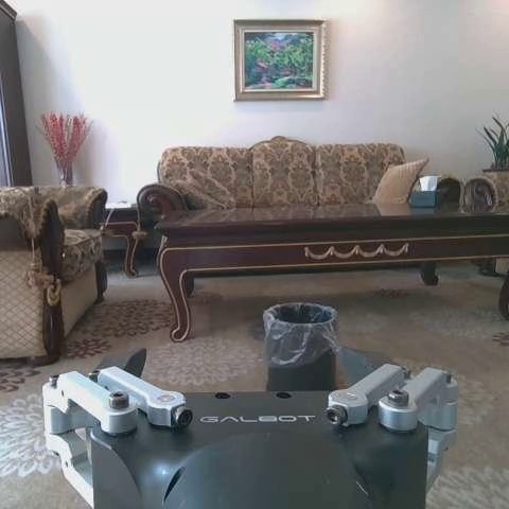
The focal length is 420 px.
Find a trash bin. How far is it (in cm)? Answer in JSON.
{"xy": [301, 347], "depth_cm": 122.2}
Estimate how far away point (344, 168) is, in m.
3.438
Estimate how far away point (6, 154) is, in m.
3.187
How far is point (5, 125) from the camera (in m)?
3.163
